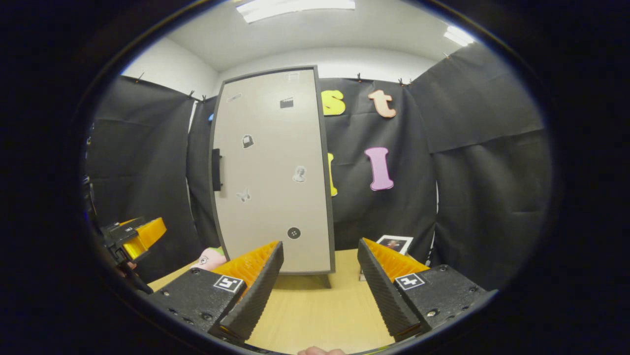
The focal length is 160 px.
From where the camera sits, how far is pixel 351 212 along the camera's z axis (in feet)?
3.583

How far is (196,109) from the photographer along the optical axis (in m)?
1.032

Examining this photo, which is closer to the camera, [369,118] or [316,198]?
[316,198]

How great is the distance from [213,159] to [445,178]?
1.218m

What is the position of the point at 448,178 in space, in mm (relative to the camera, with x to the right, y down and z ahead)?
(845, -18, 746)

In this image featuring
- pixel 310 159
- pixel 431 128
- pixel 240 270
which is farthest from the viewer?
pixel 431 128

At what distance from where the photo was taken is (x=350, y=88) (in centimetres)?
105.1

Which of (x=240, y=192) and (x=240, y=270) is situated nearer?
(x=240, y=270)

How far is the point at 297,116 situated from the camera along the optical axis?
0.454 meters

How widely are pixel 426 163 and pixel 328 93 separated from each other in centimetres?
94.7

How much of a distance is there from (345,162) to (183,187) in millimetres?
1254

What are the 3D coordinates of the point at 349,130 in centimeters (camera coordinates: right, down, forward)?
(24.6, -41.7, 108.5)

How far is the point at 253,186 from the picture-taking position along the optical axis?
1.498 ft

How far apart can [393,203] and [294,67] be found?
1133 millimetres

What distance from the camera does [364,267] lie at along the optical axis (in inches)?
4.66

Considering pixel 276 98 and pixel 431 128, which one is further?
pixel 431 128

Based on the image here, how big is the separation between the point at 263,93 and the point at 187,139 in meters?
1.109

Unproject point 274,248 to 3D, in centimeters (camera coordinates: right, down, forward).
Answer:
(-3.8, 6.9, 12.7)

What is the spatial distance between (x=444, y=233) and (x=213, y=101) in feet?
7.300

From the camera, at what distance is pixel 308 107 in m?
0.454

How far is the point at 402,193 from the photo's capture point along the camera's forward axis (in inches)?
40.80

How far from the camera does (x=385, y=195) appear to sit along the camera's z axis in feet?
3.513

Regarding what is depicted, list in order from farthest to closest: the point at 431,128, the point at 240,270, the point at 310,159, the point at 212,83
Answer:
the point at 212,83, the point at 431,128, the point at 310,159, the point at 240,270
